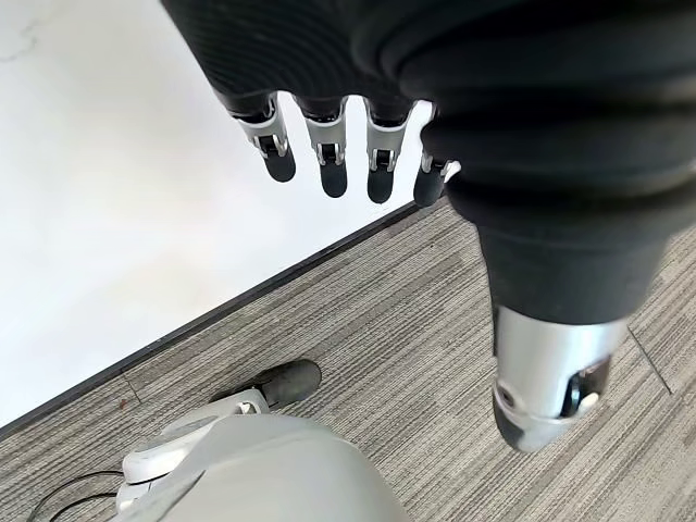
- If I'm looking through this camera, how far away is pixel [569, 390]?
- 6.1 centimetres
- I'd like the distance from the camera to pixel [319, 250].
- 54.0 centimetres
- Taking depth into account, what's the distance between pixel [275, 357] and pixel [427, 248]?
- 32.9 centimetres
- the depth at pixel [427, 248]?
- 62.3 centimetres
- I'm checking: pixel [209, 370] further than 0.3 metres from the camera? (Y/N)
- Y
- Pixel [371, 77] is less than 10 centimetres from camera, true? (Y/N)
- Y
